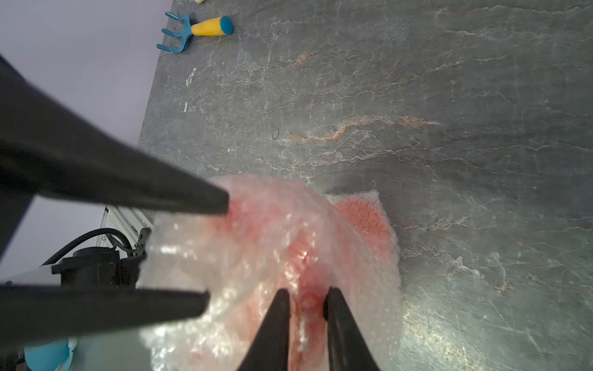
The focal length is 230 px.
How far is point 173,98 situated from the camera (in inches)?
18.50

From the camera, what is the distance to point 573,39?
0.159m

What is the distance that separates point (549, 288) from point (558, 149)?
0.095 metres

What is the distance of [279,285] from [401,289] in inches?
6.55

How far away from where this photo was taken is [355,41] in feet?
0.837

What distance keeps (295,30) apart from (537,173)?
29.5 cm

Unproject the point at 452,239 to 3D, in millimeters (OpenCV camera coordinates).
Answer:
(134, 43, 198)

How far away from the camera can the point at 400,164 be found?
224mm

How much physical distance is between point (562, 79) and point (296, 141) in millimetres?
239

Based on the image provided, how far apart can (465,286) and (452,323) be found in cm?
3.2

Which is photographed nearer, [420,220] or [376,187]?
[420,220]

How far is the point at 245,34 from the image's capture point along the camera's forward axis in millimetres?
359

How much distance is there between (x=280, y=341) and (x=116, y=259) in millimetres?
414

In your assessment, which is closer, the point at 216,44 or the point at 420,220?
the point at 420,220

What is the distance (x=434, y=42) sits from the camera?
211 millimetres

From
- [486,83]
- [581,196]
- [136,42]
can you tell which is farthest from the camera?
[136,42]

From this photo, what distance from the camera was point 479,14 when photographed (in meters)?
0.191

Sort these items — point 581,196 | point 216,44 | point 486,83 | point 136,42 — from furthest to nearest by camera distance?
point 136,42 > point 216,44 > point 486,83 > point 581,196

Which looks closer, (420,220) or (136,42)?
(420,220)

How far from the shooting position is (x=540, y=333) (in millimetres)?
167

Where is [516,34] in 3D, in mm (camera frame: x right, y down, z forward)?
(180, -115, 177)

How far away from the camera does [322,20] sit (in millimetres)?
281

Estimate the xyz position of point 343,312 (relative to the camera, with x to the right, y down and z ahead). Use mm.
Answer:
(16, 40, 80)
